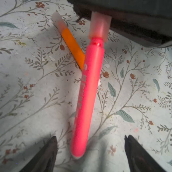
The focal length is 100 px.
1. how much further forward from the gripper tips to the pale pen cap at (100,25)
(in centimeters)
1.8 cm
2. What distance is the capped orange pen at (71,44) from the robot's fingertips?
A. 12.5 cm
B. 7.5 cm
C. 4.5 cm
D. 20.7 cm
A
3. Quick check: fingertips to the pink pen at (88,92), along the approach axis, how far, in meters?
0.005 m
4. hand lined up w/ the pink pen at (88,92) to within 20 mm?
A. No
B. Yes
A
